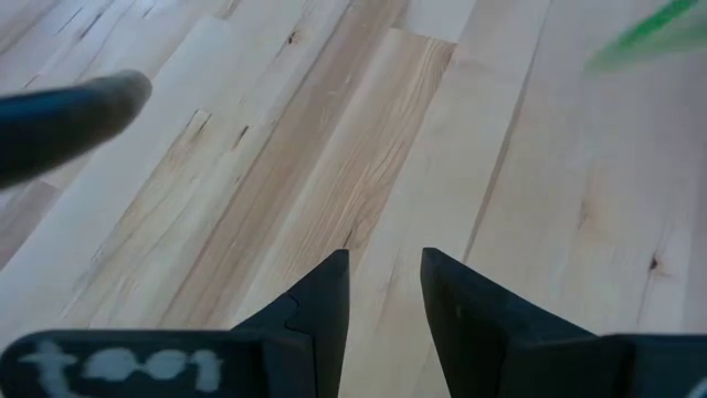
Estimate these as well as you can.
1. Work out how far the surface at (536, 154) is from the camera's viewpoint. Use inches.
Approximately 7.2 in
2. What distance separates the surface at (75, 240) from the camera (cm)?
Approximately 19.2 cm
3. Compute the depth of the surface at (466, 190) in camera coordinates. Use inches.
Approximately 7.0 in
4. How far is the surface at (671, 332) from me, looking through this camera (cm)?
Approximately 14.5 cm
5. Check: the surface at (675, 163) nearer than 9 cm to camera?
No
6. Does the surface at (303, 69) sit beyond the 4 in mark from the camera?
Yes
